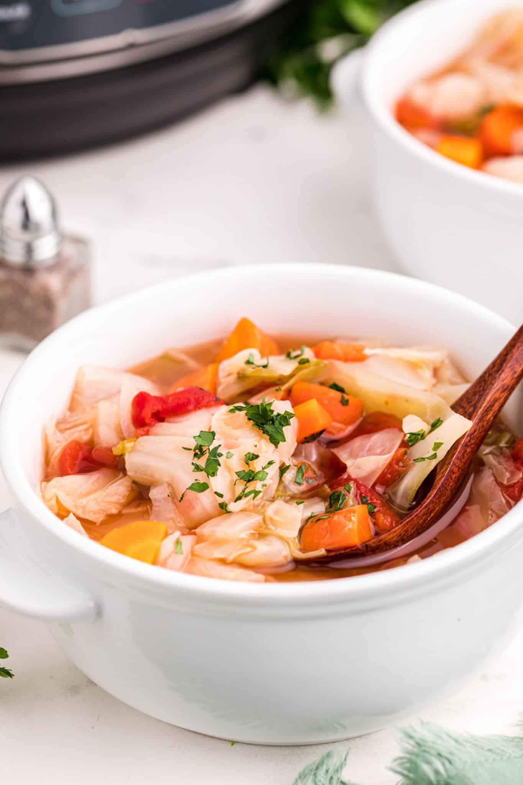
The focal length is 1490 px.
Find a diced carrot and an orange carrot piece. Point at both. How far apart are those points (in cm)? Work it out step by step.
Diced carrot: at (328, 401), depth ≈ 38.1 cm
Orange carrot piece: at (337, 529), depth ≈ 34.7 cm
Gap across the image ≈ 2.9 cm
Depth gap = 38.1 − 34.7 = 3.4 cm
Straight-line distance = √(gap across the image² + depth gap²) = √(2.9² + 3.4²) = 4.5 cm
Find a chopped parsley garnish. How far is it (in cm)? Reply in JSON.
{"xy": [266, 419], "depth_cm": 35.9}
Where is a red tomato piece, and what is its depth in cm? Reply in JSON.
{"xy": [169, 405], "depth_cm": 37.4}
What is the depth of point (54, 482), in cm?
36.1
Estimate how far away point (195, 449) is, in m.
0.354
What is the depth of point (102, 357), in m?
0.396
